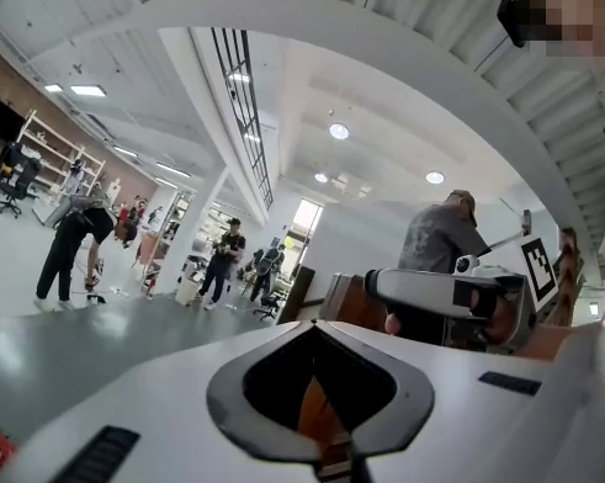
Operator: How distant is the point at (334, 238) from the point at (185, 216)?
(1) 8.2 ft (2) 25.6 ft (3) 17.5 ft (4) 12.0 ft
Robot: 1
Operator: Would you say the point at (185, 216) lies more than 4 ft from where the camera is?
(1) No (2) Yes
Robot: 2
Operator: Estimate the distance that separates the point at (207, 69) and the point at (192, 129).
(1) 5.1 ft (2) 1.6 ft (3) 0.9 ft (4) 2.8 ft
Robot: 1
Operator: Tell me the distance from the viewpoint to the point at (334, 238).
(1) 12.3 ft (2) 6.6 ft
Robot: 2
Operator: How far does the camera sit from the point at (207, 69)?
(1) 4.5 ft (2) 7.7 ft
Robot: 1
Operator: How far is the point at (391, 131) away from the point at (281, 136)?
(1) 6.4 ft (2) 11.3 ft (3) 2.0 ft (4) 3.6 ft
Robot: 2
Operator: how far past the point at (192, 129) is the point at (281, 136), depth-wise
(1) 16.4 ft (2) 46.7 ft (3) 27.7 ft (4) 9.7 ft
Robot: 4
